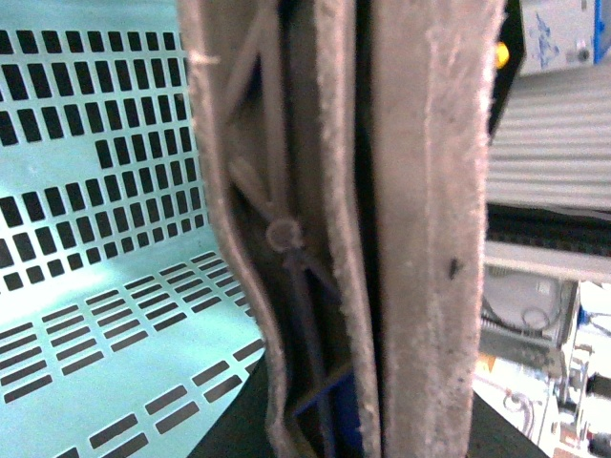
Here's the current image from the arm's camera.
Question: Tell me how far it is between the turquoise basket at (x=96, y=191) and point (x=0, y=177). I need it in centimetres. A rough figure will do. Answer in a sentence.
Answer: The distance from the turquoise basket at (x=96, y=191) to point (x=0, y=177) is 3 centimeters.

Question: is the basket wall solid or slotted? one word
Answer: Slotted

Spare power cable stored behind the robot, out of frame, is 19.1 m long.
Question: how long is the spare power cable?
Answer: 19.1 m

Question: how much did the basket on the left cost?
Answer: Can't tell the price from the photo.

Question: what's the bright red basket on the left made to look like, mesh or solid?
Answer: The basket on the left isn't red, it's a pale turquoise, and its walls are full of slots.

